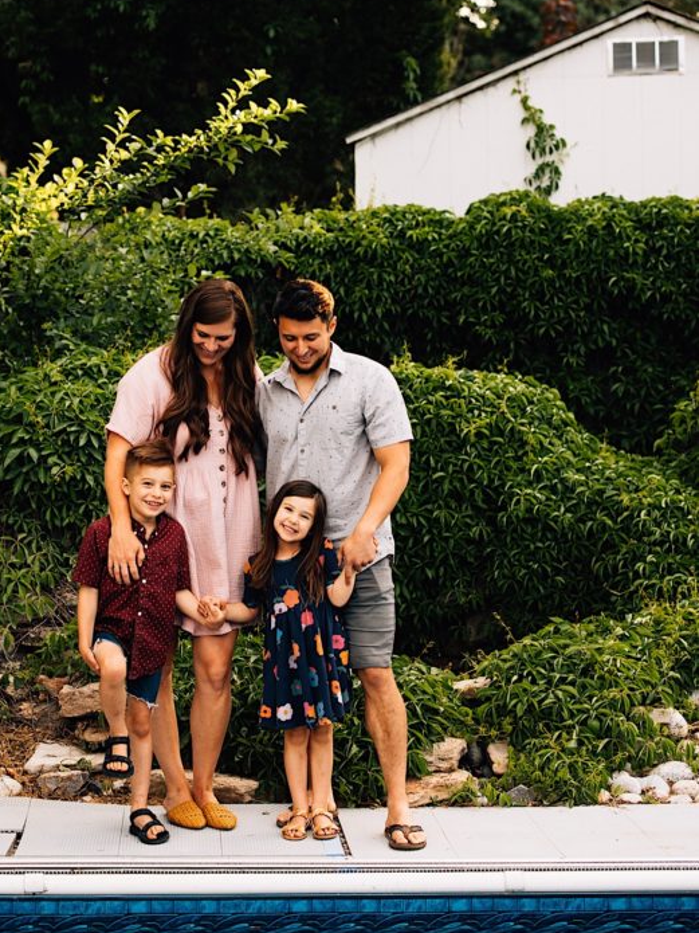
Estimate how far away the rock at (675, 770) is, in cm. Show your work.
Endpoints: (653, 775), (691, 768)
Physical span ≈ 13.9 cm
Apparent span = √((691 - 653)² + (775 - 768)²) = 39 px
Focal length ≈ 1440 px
Distance = focal length × physical span / apparent span = 1440 × 13.9 / 39 = 513.2 cm
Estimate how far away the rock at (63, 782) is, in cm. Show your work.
Endpoints: (36, 782), (89, 781)
Physical span ≈ 18.7 cm
Apparent span = √((89 - 36)² + (782 - 781)²) = 53 px
Distance = focal length × physical span / apparent span = 1440 × 18.7 / 53 = 508.1 cm
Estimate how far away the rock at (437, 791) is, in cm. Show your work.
Endpoints: (407, 794), (475, 783)
Physical span ≈ 23.9 cm
Apparent span = √((475 - 407)² + (794 - 783)²) = 69 px
Distance = focal length × physical span / apparent span = 1440 × 23.9 / 69 = 498.8 cm
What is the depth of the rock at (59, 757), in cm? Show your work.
Endpoints: (24, 769), (87, 755)
Physical span ≈ 24.0 cm
Apparent span = √((87 - 24)² + (769 - 755)²) = 65 px
Distance = focal length × physical span / apparent span = 1440 × 24.0 / 65 = 531.7 cm
